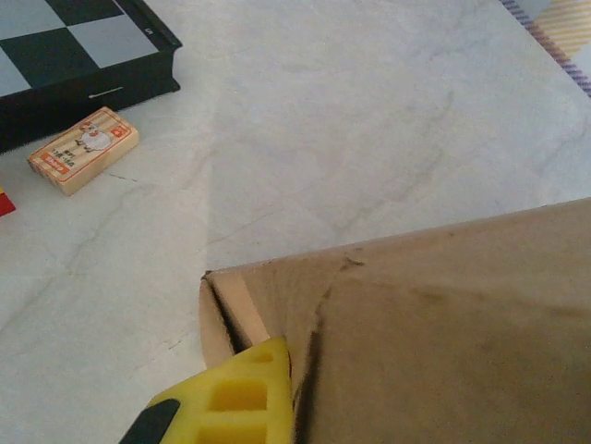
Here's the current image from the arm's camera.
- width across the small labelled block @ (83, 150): 3.2 cm.
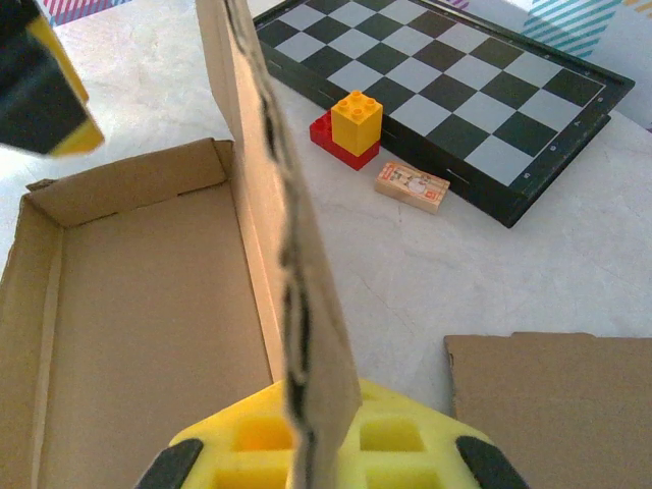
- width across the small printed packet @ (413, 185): 3.2 cm.
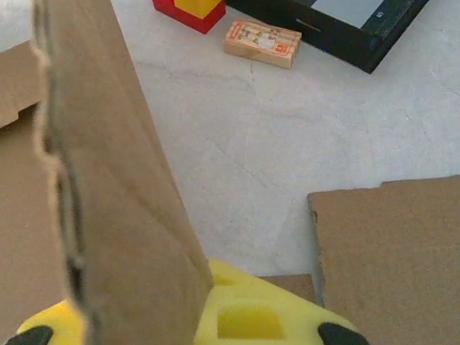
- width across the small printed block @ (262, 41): 3.2 cm.
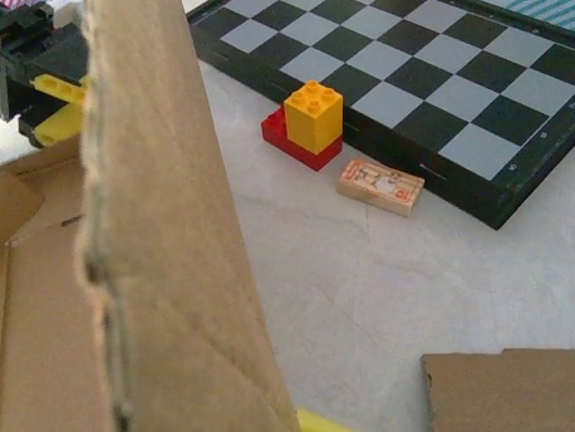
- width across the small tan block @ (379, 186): 3.1 cm.
